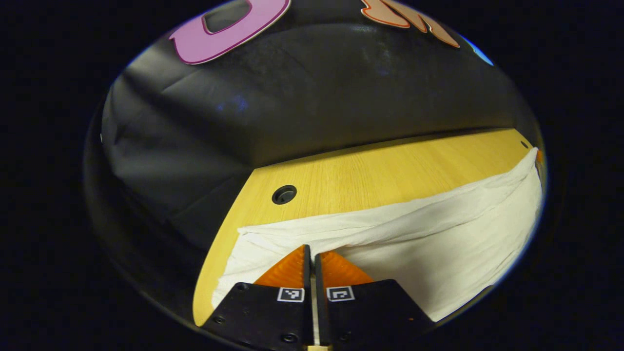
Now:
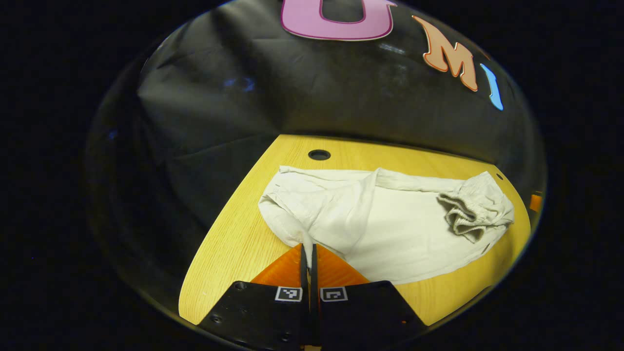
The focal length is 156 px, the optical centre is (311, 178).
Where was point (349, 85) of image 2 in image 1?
[285, 93]
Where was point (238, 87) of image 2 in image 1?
[186, 139]
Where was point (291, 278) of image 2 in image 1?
on the gripper
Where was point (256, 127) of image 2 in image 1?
[223, 172]
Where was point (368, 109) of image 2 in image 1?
[327, 113]
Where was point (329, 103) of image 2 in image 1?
[276, 124]
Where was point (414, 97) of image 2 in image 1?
[385, 73]
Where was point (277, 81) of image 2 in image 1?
[214, 122]
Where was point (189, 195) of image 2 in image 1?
[200, 239]
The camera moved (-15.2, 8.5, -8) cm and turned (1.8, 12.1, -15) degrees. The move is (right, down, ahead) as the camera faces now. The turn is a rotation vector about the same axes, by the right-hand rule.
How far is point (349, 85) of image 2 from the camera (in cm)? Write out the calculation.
In image 1: (285, 93)
Lens distortion: too large to triangulate
Depth ≈ 32.9 cm
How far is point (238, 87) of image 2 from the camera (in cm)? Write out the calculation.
In image 1: (186, 139)
Lens distortion: too large to triangulate
Depth ≈ 31.9 cm
